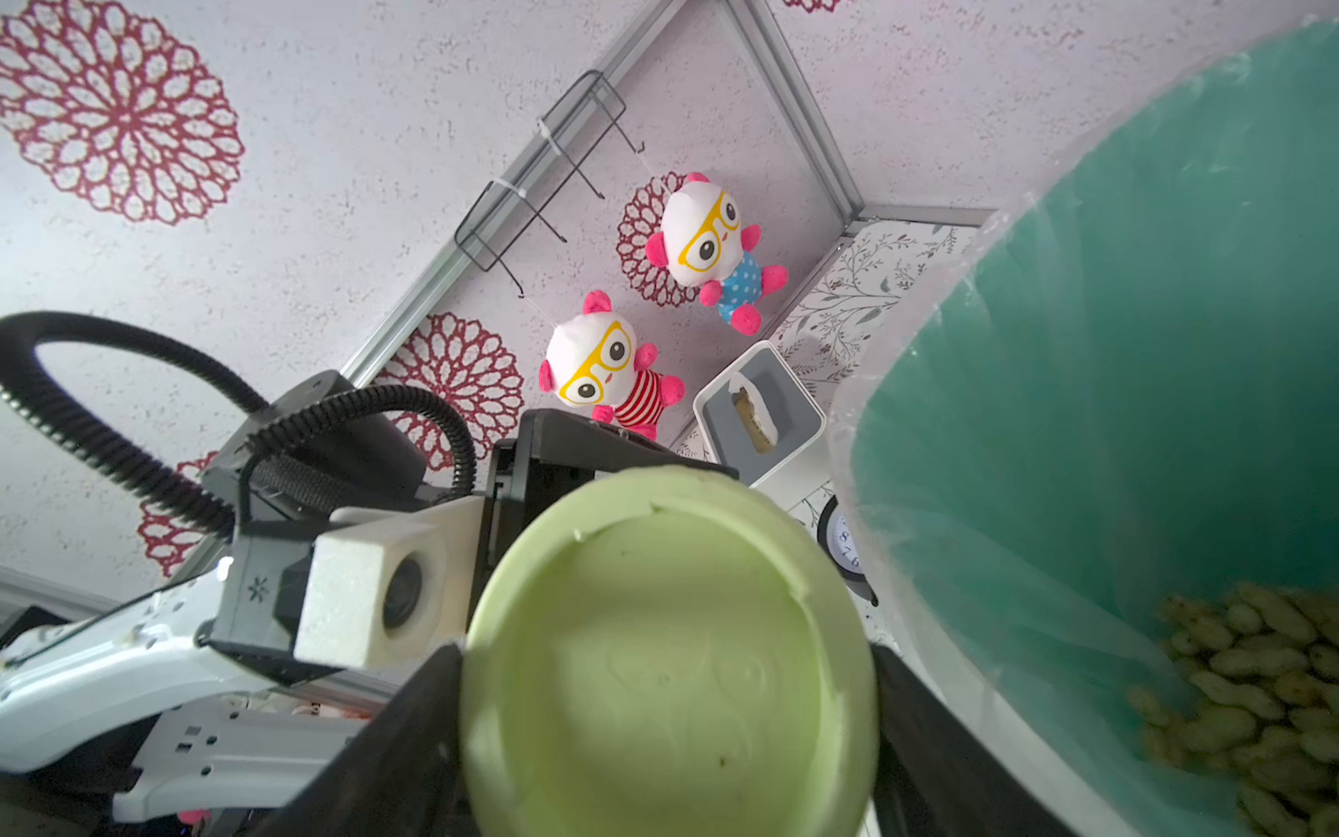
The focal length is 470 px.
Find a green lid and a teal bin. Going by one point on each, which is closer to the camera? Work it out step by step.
Green lid: pixel (667, 692), depth ≈ 8.2 cm
Teal bin: pixel (1085, 448), depth ≈ 20.9 cm
Depths: 8.2 < 20.9
Answer: green lid
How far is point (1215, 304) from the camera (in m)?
0.184
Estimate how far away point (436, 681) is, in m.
0.081
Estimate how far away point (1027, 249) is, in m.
0.174
